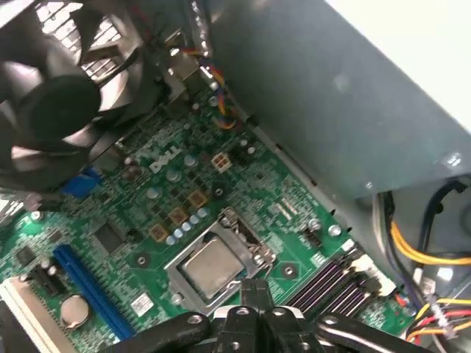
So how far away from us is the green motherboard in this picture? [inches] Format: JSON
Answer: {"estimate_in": 8.6}
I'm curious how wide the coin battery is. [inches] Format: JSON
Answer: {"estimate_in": 0.9}
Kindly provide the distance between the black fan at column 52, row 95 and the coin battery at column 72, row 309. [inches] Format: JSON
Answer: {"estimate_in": 6.3}
